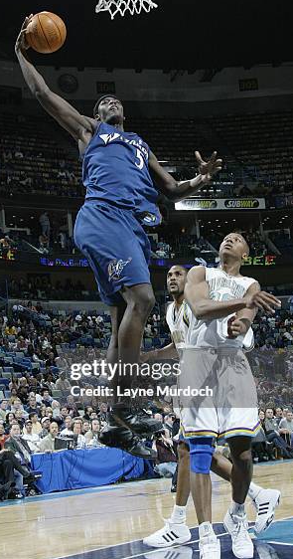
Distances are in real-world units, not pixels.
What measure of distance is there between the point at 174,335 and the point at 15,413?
22.1ft

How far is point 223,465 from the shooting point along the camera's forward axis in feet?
20.1

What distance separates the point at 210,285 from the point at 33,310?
1757 cm

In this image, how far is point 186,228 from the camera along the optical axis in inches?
1246

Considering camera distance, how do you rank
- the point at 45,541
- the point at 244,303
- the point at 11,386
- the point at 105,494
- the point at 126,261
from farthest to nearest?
the point at 11,386 → the point at 105,494 → the point at 45,541 → the point at 244,303 → the point at 126,261

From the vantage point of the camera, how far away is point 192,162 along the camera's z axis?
31.1 metres

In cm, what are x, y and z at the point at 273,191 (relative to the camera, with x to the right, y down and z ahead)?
(529, -366, 3008)

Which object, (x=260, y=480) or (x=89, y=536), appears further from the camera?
(x=260, y=480)

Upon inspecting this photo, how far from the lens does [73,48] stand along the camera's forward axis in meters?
30.4

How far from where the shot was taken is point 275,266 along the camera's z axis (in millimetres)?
29218

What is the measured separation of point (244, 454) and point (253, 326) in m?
18.9

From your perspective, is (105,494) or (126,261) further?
(105,494)

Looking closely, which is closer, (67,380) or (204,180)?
(204,180)

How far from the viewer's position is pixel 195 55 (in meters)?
31.2

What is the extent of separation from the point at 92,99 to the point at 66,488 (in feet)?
78.2

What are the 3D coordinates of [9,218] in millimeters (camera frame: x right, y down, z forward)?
(-5541, -2470, 29271)

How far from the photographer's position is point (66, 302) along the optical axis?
25.3 m

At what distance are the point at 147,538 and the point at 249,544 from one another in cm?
106

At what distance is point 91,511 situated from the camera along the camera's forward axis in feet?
28.4

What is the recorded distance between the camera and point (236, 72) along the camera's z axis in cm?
3435

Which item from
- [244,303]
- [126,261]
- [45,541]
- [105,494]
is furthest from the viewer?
[105,494]

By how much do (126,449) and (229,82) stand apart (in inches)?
1257

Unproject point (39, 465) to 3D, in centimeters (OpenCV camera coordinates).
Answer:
(-163, 283, 1103)
